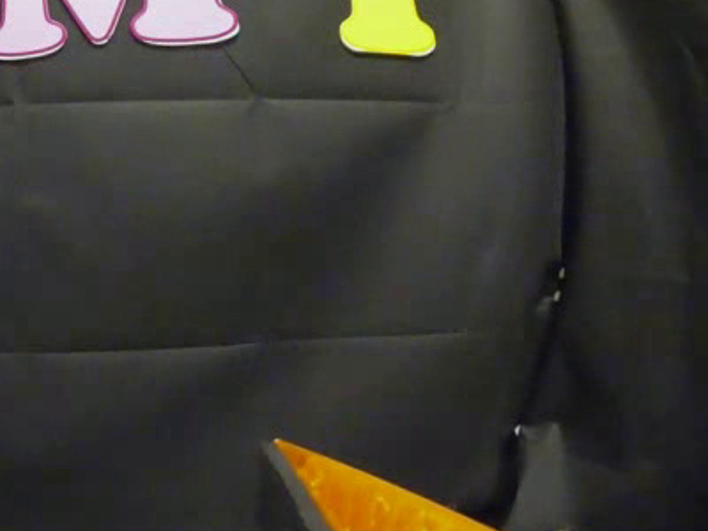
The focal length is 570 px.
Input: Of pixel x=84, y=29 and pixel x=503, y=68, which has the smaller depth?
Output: pixel x=84, y=29
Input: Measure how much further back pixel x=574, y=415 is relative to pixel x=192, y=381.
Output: about 222 millimeters
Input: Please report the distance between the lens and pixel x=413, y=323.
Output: about 901 millimeters
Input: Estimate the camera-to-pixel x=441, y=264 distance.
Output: about 904 millimeters
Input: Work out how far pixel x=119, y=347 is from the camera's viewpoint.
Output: about 736 millimeters
